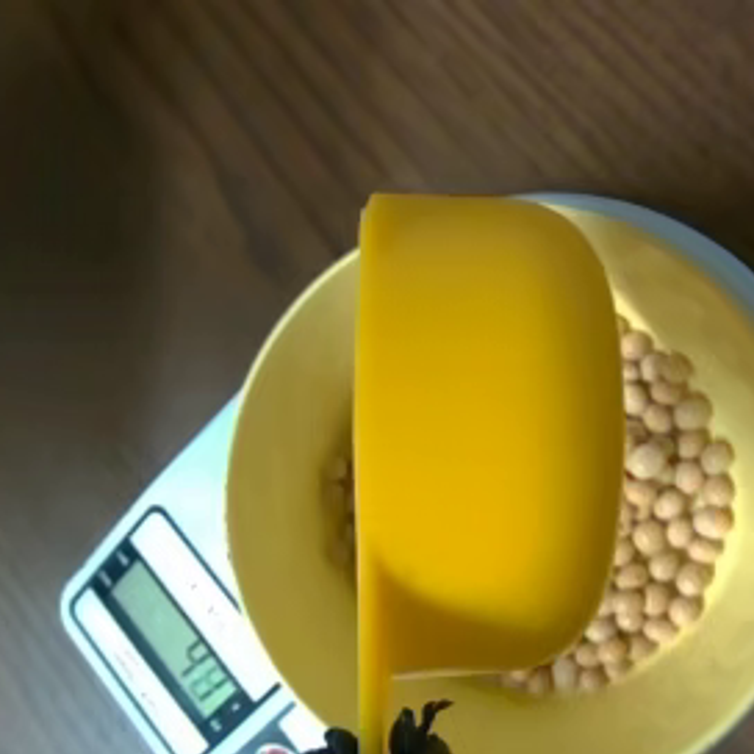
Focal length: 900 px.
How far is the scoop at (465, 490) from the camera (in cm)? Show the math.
Real span ≈ 3.0 cm
Edge pixels: (356, 490), (619, 490)
Span in pixels = 619 − 356 = 263 px
Depth = focal length × real span / span in pixels = 900 × 3.0 / 263 = 10.3 cm
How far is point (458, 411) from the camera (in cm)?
9.6
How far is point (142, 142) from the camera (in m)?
0.297
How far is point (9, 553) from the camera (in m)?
0.323
